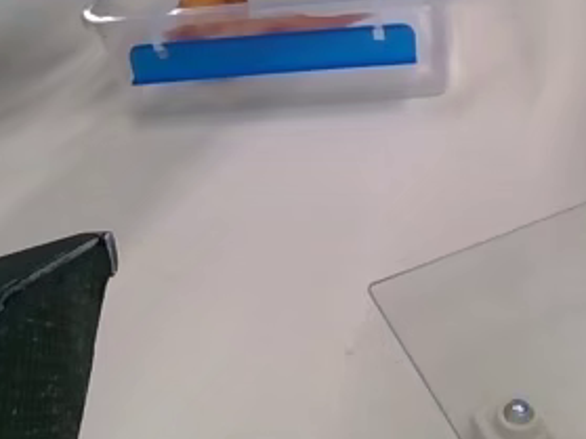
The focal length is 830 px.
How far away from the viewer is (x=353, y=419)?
0.978 ft

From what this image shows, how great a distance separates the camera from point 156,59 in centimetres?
43.1

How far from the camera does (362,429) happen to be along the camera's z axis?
29.5 centimetres

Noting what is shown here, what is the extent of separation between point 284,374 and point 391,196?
112mm

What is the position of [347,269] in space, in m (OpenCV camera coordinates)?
(0.024, 0.021, 0.356)

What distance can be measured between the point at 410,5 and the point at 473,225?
122 mm

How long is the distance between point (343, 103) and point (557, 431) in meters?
0.233

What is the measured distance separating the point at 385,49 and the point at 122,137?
15.6 centimetres

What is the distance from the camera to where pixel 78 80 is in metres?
0.522

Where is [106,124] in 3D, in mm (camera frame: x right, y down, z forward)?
(-105, -54, 480)

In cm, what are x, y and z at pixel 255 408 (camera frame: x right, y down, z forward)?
(-1.3, 6.9, 31.0)

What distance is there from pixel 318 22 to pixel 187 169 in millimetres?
101

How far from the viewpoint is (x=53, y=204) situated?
433 mm

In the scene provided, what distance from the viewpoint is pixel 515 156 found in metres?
0.396

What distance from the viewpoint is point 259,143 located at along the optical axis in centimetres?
44.2

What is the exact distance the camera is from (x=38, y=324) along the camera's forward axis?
0.082 meters

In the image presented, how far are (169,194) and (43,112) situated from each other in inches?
4.89

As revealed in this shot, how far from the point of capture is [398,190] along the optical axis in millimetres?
394
